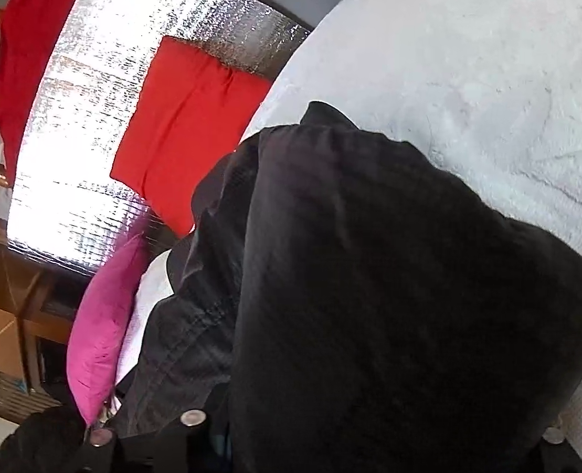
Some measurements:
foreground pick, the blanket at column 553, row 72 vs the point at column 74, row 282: blanket at column 553, row 72
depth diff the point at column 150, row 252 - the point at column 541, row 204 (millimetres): 744
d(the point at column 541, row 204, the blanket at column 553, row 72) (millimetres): 62
